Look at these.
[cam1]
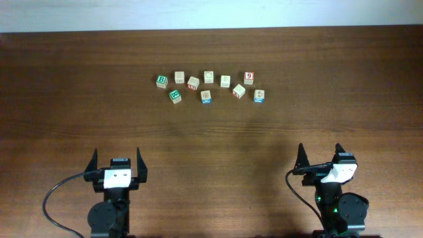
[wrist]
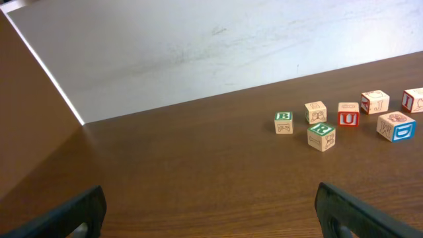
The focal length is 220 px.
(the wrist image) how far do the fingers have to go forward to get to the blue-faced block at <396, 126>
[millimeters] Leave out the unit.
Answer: 194
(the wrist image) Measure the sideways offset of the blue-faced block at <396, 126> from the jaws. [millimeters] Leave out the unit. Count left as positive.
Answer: -260
